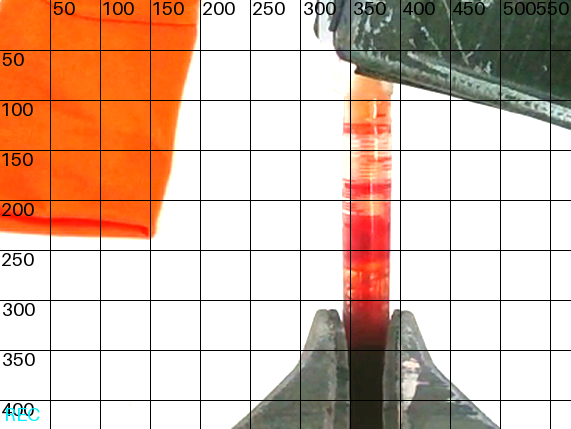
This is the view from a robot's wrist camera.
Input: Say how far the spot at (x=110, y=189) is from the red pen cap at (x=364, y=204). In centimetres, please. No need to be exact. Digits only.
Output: 38
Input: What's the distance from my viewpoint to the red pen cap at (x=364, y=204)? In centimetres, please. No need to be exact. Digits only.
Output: 12
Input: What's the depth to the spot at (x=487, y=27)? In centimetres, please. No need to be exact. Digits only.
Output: 11
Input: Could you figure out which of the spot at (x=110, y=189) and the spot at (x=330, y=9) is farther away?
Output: spot at (x=110, y=189)
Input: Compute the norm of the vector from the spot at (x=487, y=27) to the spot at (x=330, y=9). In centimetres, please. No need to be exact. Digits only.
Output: 3
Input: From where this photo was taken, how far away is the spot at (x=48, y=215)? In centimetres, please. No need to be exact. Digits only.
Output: 46
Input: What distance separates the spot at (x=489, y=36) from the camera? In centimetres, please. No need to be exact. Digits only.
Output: 11
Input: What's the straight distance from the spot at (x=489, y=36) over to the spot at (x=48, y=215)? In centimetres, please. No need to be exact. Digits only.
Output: 40
